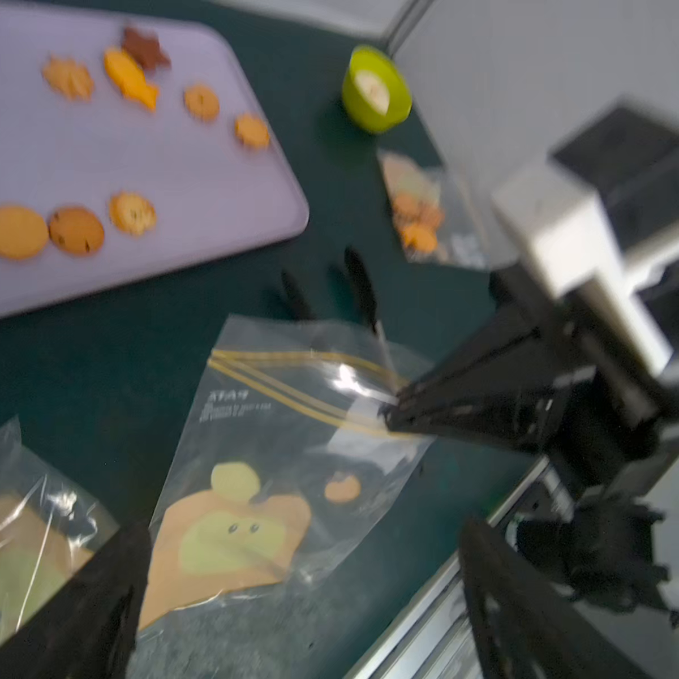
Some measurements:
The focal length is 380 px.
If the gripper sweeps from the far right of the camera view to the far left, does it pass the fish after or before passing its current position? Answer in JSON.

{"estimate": "after"}

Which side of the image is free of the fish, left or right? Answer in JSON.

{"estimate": "right"}

